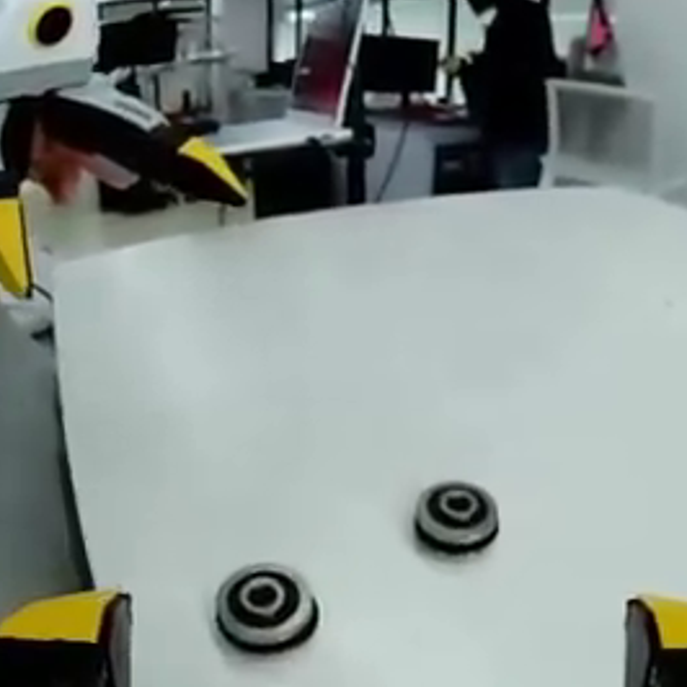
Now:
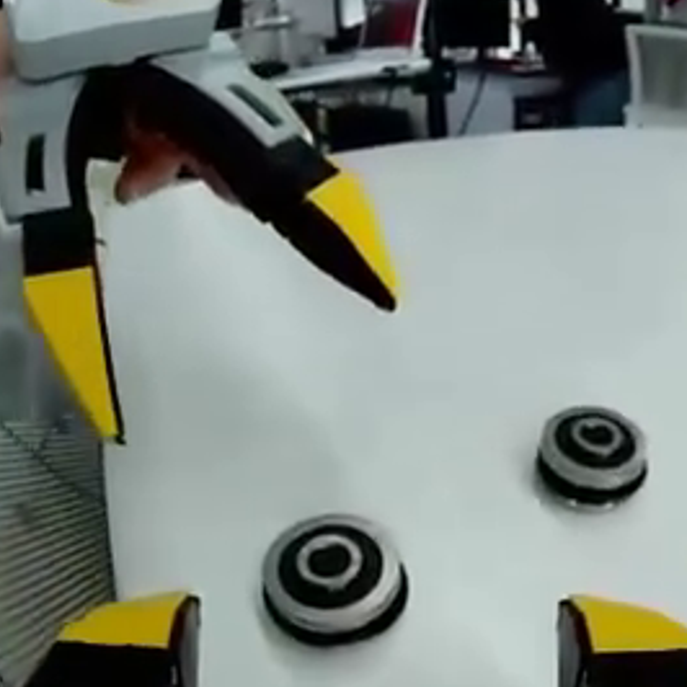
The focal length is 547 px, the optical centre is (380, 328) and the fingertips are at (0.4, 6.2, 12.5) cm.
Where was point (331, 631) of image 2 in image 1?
[265, 643]
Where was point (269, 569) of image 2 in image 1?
[220, 600]
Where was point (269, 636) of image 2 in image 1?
[218, 646]
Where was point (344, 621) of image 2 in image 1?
[274, 635]
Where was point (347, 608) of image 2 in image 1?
[276, 627]
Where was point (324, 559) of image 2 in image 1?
[259, 595]
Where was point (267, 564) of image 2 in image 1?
[218, 597]
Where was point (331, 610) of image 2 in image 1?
[265, 629]
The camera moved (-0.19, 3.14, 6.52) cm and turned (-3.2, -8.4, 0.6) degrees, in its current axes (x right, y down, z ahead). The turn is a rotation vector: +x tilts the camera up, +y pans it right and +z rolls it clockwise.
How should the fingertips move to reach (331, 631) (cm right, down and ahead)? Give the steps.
In image 1: (265, 643)
Lens distortion: too large to triangulate
Depth by eye: about 14.1 cm
Right of the camera: about -1.4 cm
Down from the camera: about 8.8 cm
From the fingertips = (right, down, depth) - fingertips = (-1.4, 8.8, 14.1) - (0.4, 6.2, 12.5) = (-1.8, 2.6, 1.6) cm
If I closed now, would that point be between the fingertips? no
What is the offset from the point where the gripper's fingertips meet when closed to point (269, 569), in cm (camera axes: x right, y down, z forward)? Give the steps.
In image 1: (220, 600)
Lens distortion: too large to triangulate
Depth by eye: about 15.4 cm
Right of the camera: about -3.4 cm
Down from the camera: about 7.4 cm
From the fingertips = (right, down, depth) - fingertips = (-3.4, 7.4, 15.4) - (0.4, 6.2, 12.5) = (-3.8, 1.2, 2.9) cm
If I closed now, would that point be between the fingertips? no
